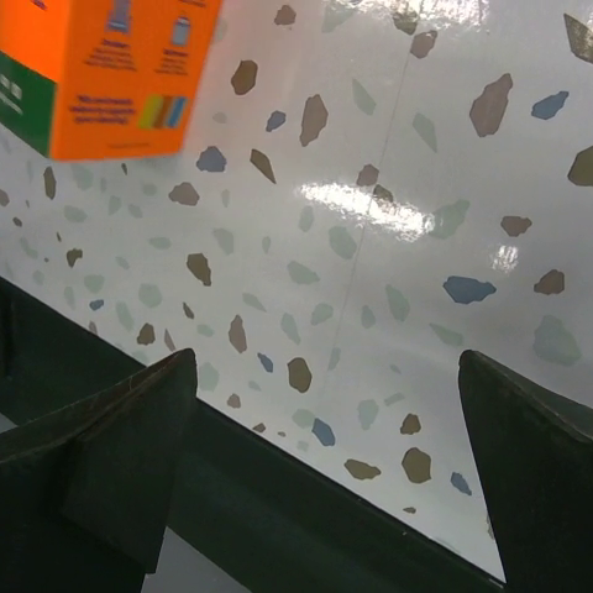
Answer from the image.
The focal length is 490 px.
how far till the fingertips are even with the orange pack
A. 17 centimeters
B. 9 centimeters
B

If you want to line up with the orange pack, is it a left or a right move?
A. left
B. right
A

